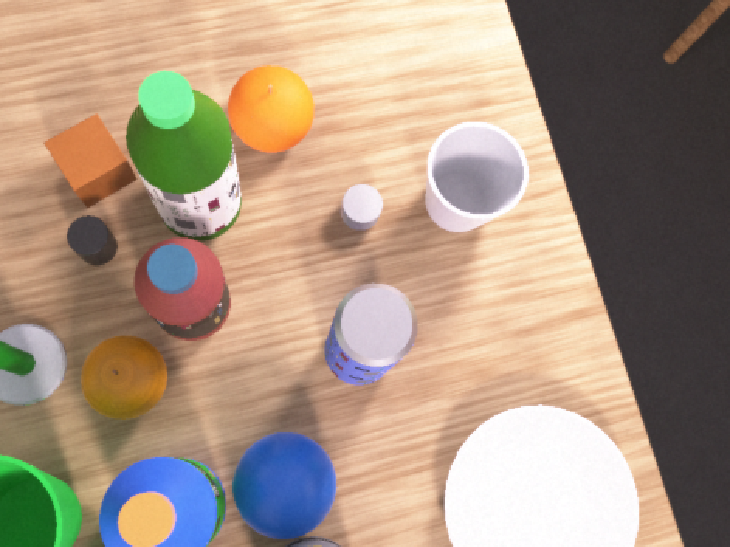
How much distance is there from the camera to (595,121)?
1616mm

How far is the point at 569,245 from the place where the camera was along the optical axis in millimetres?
684

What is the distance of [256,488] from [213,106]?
9.89 inches

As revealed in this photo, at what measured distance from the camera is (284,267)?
0.658m

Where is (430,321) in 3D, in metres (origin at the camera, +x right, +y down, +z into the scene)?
(0.051, 0.038, 0.659)

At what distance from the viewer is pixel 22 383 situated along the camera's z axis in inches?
24.10

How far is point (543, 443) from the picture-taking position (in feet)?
2.097

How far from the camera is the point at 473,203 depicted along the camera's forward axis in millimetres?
680

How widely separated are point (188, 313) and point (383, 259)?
0.179 metres

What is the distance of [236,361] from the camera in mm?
638

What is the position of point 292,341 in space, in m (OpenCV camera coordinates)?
(-0.056, 0.053, 0.645)

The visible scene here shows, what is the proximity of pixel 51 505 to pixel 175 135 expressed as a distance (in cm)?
29.3

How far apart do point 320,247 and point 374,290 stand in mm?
151

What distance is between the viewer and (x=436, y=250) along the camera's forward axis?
67.2 cm

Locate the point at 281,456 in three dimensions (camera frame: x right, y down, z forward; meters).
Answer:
(-0.056, 0.123, 0.560)

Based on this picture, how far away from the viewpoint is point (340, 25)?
70.9 cm
